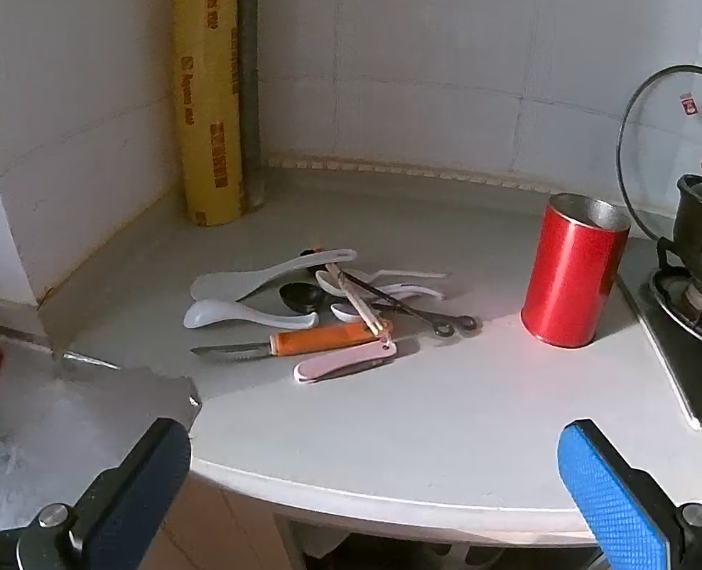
Query: Camera-to-point at 245,561 range? [cm]
Result: About 47.1 centimeters from the camera.
Query: Depth of the point at 268,429 from the viewer? [cm]
Result: It's roughly 32.0 centimeters from the lens.
Query: What's the depth to the point at 582,432? [cm]
Result: Somewhere near 9.2 centimeters.
Query: The point at 192,354 or the point at 102,239: which one is nearer the camera?
Result: It's the point at 192,354.
Query: Would you say the point at 57,424 lies more than 10 centimeters from where the camera is? Answer yes or no.
Result: yes
Query: Need depth of the point at 388,327 from the camera. [cm]
Result: That's 40.6 centimeters.
